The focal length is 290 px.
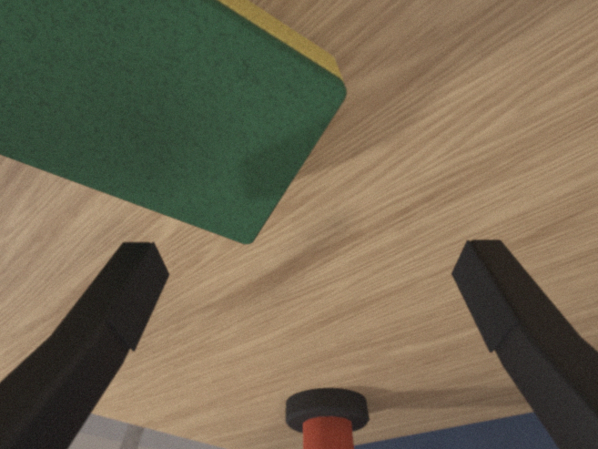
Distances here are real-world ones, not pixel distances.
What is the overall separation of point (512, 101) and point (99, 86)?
5.48 inches

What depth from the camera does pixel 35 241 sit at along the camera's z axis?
0.532 feet

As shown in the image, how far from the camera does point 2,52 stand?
7.1 centimetres

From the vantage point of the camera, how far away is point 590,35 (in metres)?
0.097

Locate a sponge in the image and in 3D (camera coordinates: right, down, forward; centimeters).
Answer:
(150, 91), at (-3.9, -3.5, 7.7)

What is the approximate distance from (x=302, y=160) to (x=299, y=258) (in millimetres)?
90

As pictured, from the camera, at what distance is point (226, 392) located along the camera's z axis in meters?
0.310

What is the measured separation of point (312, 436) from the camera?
0.291 metres

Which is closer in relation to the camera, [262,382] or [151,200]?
[151,200]

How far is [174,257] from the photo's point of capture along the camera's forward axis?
17.1 cm

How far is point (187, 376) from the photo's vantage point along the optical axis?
11.10 inches

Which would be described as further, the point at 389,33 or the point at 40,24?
the point at 389,33

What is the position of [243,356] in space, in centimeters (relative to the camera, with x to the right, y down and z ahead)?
(-4.8, 11.3, 25.4)

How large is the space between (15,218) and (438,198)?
21.4cm

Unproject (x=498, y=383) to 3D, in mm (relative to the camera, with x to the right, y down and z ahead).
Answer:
(199, 159, 295)

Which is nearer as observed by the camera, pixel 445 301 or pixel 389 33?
pixel 389 33

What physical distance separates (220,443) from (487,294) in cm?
50.5

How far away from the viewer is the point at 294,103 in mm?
79
